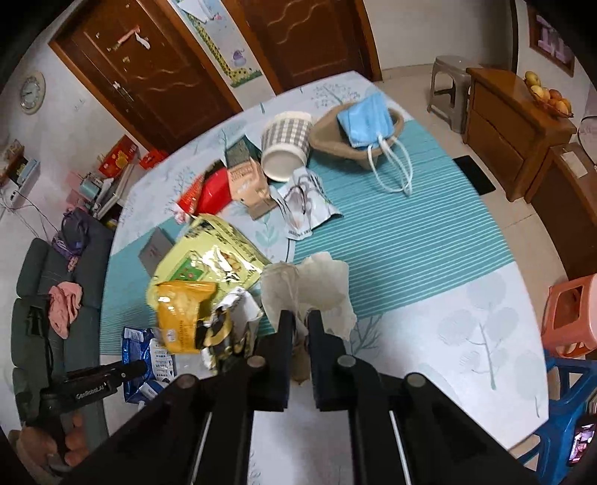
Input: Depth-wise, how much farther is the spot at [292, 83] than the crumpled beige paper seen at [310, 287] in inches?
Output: 55.3
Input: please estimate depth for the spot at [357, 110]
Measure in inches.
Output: 8.6
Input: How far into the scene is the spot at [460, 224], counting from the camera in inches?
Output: 7.2
